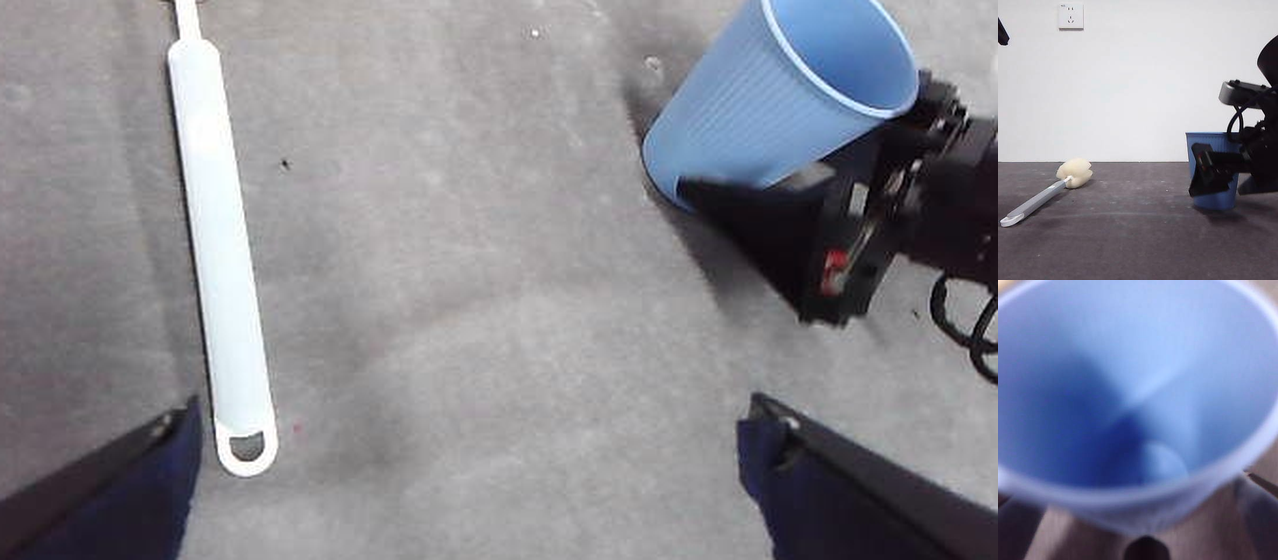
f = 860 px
The distance separating the brush near (213, 231) from the fingertips is 192 mm.
